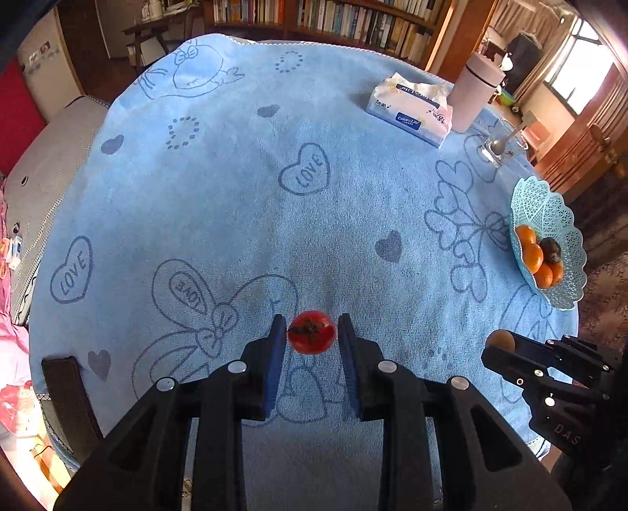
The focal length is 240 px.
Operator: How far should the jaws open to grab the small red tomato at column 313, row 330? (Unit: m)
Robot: Close to 0.023 m.
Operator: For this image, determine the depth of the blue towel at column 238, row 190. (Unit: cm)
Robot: About 24.4 cm.
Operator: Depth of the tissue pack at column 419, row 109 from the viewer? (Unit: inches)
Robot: It's about 10.6 in away.
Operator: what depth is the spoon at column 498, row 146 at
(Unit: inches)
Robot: It's roughly 11.4 in from the lens.
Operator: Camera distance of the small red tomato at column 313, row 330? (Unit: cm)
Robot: 11.1 cm from the camera.
